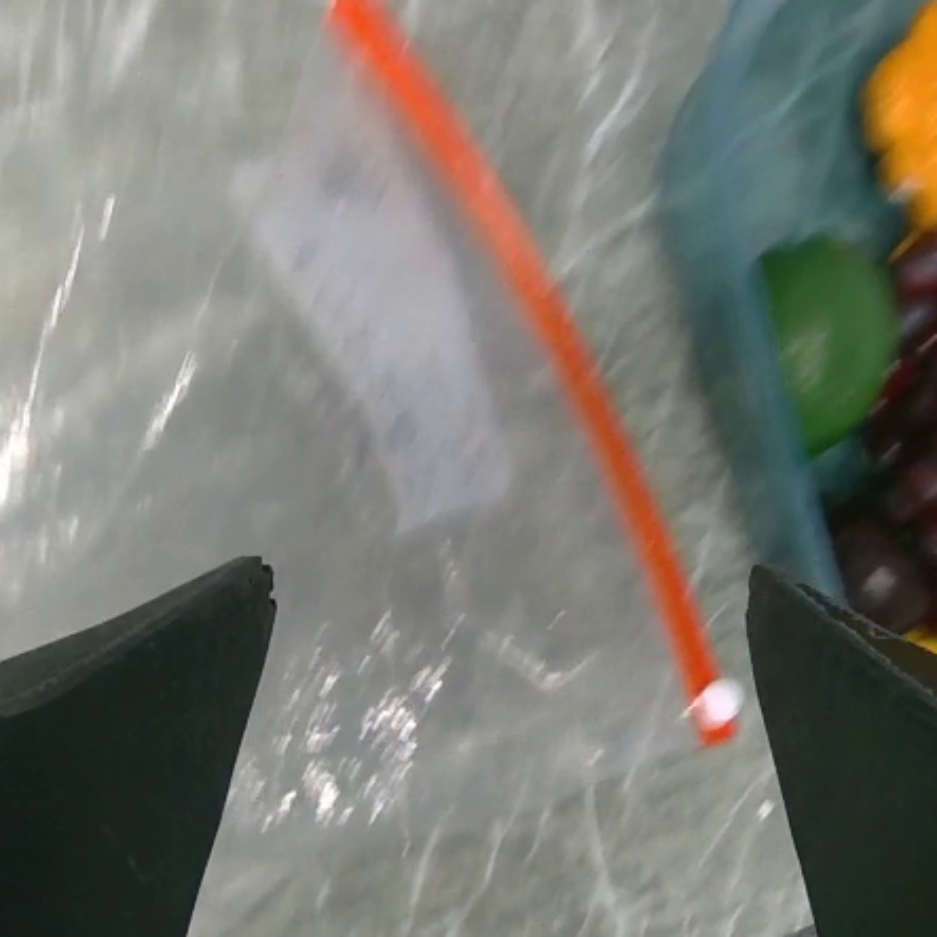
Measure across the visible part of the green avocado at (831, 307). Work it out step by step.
Actual size ≈ 7.2 cm
Endpoints: (816, 237), (858, 425)
Apparent size = sqrt((858 - 816)^2 + (425 - 237)^2) = 193 px
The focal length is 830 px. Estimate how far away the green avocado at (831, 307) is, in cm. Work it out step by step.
Distance = focal length * actual size / apparent size = 830 * 7.2 / 193 = 31.0 cm
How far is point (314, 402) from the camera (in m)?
0.281
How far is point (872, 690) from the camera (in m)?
0.094
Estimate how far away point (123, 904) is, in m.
0.098
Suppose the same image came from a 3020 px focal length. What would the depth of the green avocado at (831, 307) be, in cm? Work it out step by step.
Distance = focal length * actual size / apparent size = 3020 * 7.2 / 193 = 112.7 cm
